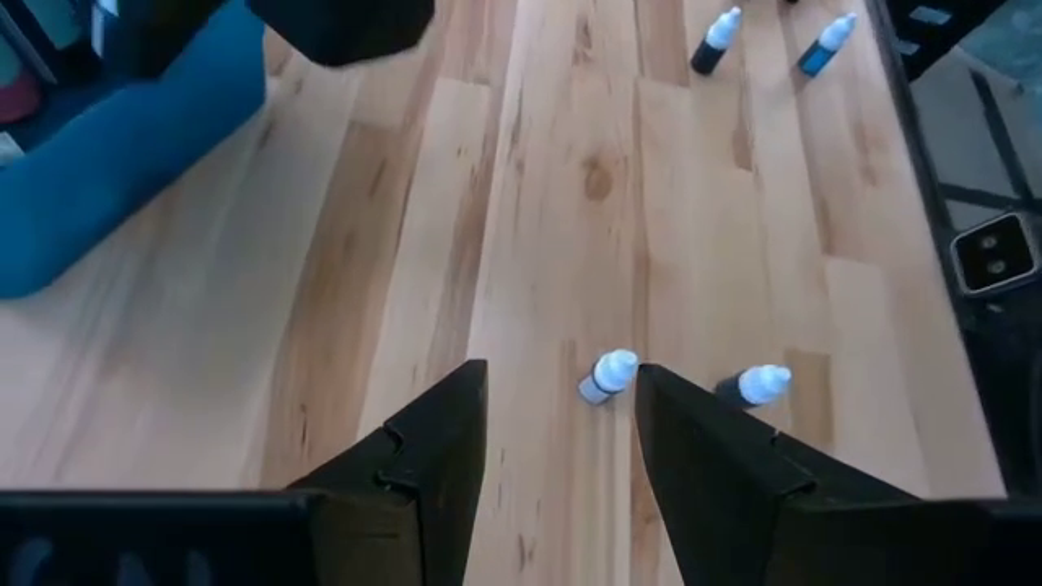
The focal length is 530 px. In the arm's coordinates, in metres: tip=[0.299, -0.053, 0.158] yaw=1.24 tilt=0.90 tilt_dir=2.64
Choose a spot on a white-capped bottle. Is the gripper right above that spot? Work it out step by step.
White-capped bottle: pixel (757, 384)
Going straight down, the gripper lands at: (475, 508)
Offset right in the picture ≈ 0.131 m
Offset up in the picture ≈ 0.056 m
Picture right, in the arm's axes = (cos(yaw), sin(yaw)) = (cos(1.24), sin(1.24)) = (0.325, 0.946)
Picture up, in the arm's axes = (-sin(yaw), cos(yaw)) = (-0.946, 0.325)
Move = offset right * picture right + offset up * picture up = 0.131 * (0.325, 0.946) + 0.056 * (-0.946, 0.325) = (-0.010, 0.142) m
Target = tip + move = (0.299, -0.053) + (-0.010, 0.142) = (0.289, 0.089) m
Length of the move = sqrt((-0.010)^2 + 0.142^2) = 0.142 m
Lined up (within 0.02 m)? 0.142 >= 0.02, so no
